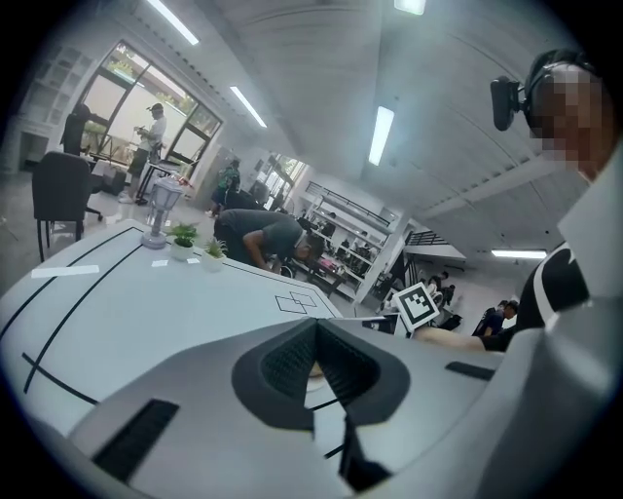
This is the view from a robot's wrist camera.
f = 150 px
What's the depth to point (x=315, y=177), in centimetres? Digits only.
433.8

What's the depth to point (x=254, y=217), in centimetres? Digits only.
102.6

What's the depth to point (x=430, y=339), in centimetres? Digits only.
18.2

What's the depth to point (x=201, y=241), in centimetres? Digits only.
210.0

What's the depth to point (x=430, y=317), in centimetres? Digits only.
18.7

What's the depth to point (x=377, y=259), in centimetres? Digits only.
341.8

